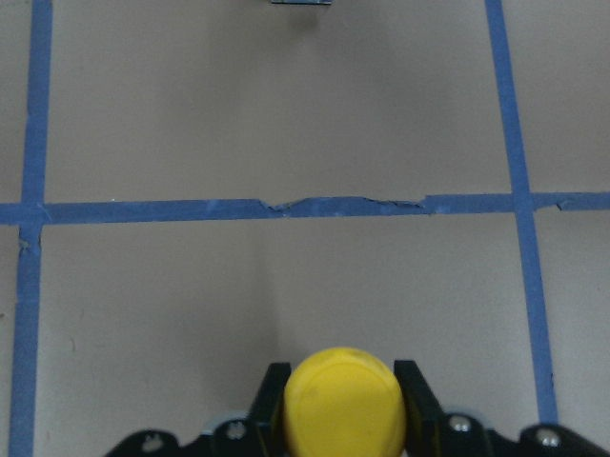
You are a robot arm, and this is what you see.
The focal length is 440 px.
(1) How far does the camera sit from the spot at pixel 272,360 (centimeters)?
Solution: ~20.1cm.
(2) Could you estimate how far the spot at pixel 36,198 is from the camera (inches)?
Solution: ~8.0in.
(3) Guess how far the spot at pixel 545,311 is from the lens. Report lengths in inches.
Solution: ~8.6in.
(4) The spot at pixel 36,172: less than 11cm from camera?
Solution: Nope.
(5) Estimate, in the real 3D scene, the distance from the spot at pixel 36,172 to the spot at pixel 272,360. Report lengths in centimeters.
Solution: ~13.9cm.
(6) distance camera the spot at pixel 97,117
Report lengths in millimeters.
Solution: ~211mm.
